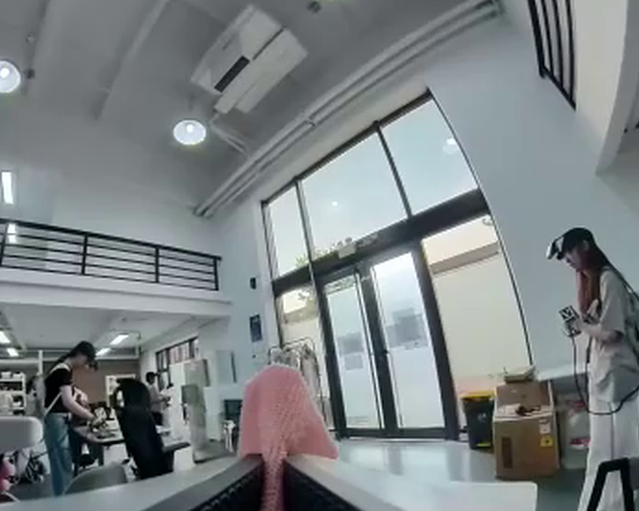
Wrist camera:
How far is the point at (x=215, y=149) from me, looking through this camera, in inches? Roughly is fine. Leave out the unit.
214

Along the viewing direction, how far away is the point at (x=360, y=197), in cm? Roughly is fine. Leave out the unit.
415

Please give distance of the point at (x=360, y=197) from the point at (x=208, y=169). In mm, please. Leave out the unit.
3585

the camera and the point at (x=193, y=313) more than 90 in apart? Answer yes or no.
yes

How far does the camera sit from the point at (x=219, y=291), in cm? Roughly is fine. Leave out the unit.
497

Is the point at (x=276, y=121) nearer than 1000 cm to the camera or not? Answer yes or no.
yes

